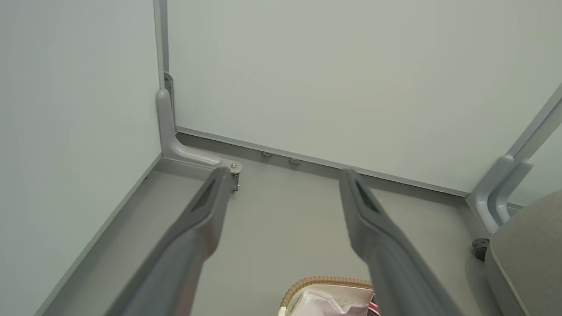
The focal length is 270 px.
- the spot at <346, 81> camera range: 67.5 centimetres
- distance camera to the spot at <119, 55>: 43.6 centimetres
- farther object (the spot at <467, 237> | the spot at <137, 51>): the spot at <467, 237>
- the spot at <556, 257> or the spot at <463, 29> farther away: the spot at <463, 29>
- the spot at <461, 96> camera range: 67.2 centimetres
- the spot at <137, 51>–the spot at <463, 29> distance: 66.9 centimetres
